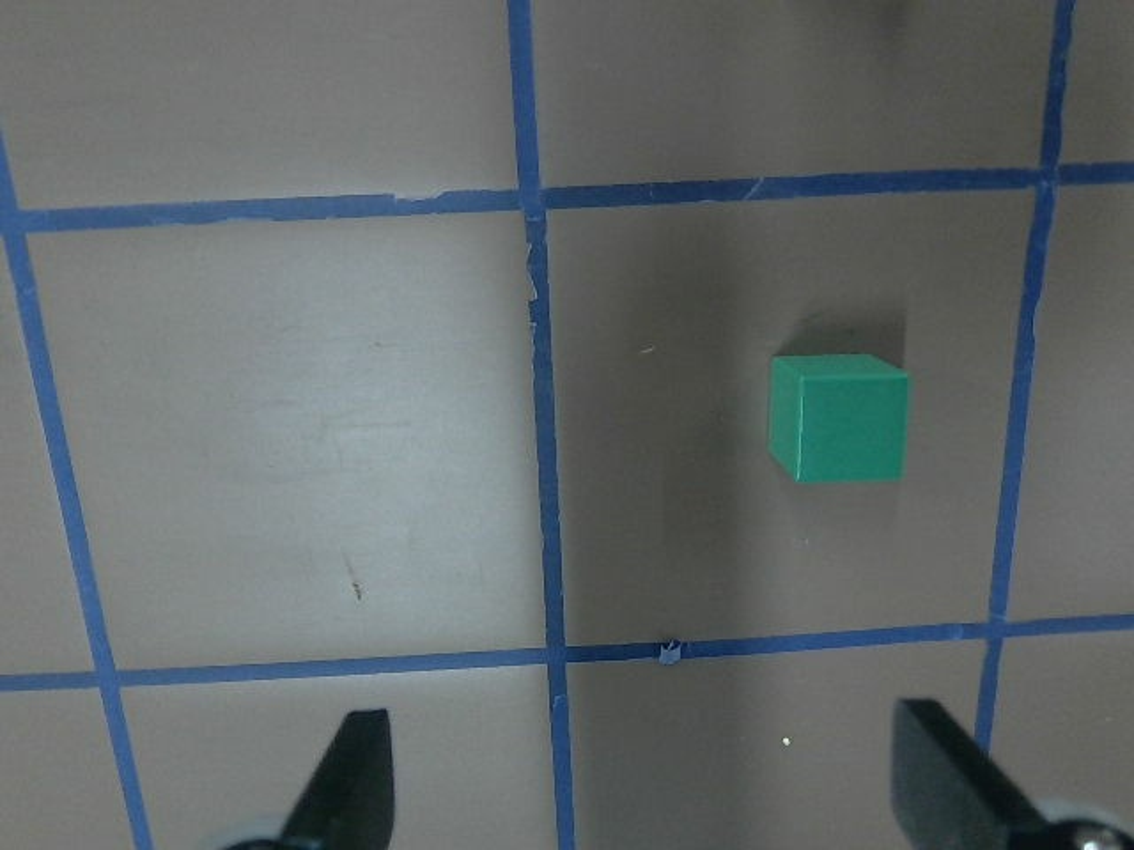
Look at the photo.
> Planning a pinch grasp: is the green block at pixel [838, 417] narrower than the 15 cm finger gap?
1. No
2. Yes
2
